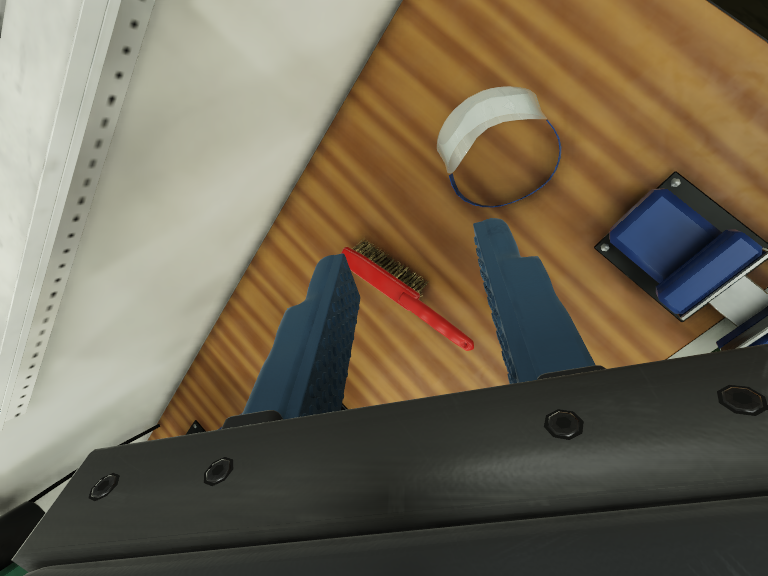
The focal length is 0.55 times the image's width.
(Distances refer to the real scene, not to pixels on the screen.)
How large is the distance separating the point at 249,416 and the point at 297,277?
825mm

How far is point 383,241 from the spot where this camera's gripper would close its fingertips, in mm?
644

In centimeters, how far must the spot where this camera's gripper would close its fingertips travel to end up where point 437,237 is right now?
60.4

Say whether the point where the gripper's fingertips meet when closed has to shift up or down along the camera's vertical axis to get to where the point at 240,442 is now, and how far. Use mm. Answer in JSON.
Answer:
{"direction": "down", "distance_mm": 34}

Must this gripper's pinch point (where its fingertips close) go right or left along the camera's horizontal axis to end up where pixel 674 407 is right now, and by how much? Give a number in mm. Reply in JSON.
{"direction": "right", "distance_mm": 26}

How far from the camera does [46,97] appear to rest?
0.315m

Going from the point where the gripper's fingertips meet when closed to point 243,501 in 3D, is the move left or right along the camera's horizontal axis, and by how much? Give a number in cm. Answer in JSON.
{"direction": "left", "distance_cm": 3.0}

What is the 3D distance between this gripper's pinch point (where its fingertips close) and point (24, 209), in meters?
0.381

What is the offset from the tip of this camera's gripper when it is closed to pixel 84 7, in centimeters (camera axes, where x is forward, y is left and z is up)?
(10.8, 19.1, 16.0)

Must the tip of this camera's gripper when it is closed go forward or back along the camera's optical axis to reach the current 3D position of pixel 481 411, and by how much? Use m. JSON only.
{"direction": "back", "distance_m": 0.091}

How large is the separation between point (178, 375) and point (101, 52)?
980mm

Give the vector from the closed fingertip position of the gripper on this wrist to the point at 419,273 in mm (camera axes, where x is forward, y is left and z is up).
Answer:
(624, -53, 17)

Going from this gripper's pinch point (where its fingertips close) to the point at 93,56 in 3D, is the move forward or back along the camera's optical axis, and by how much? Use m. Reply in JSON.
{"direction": "forward", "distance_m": 0.132}

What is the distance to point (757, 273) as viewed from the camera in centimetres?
56.7

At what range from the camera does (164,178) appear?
581 mm

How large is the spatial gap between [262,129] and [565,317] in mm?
660

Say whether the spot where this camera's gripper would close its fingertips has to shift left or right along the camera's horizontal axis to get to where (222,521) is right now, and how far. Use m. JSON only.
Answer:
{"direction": "left", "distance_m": 0.032}

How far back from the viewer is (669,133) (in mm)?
572

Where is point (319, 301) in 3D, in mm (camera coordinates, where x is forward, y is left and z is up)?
(126, 19, -4)

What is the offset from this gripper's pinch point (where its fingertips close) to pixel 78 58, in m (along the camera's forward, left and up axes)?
(0.126, 0.207, 0.139)
